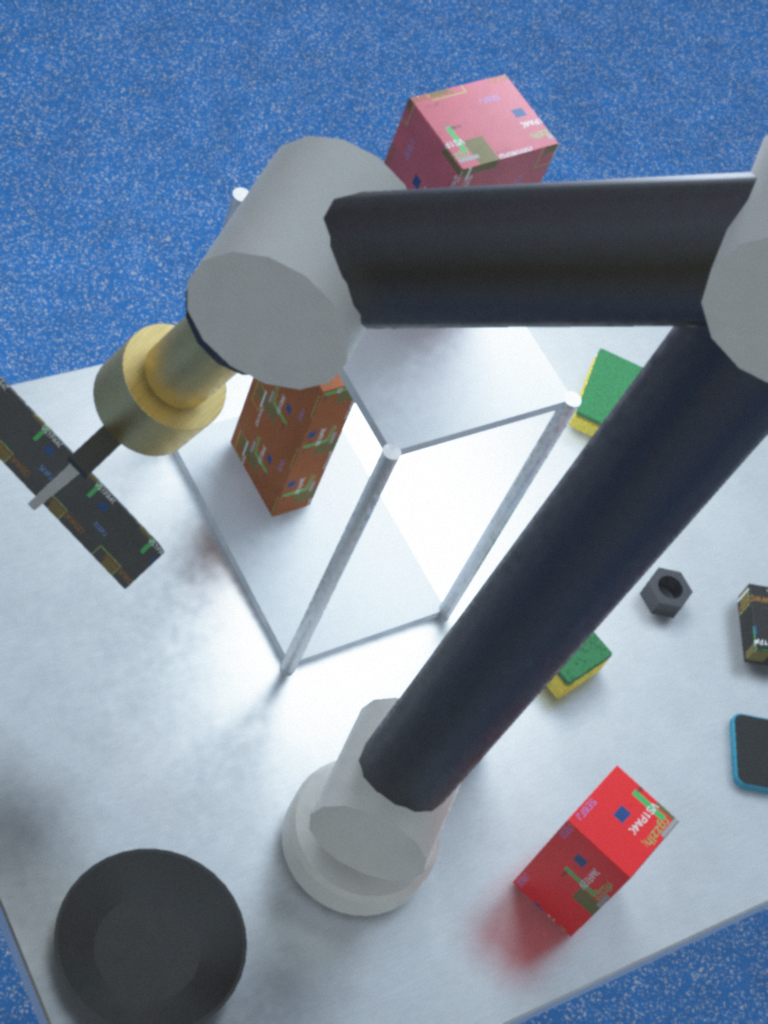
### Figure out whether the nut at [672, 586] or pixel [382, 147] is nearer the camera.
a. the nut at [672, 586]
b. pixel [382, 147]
a.

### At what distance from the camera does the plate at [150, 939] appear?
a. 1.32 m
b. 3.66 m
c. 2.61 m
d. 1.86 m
a.

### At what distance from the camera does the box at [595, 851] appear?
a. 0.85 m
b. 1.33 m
b.

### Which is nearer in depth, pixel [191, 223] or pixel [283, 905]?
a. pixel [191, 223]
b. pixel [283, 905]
b.

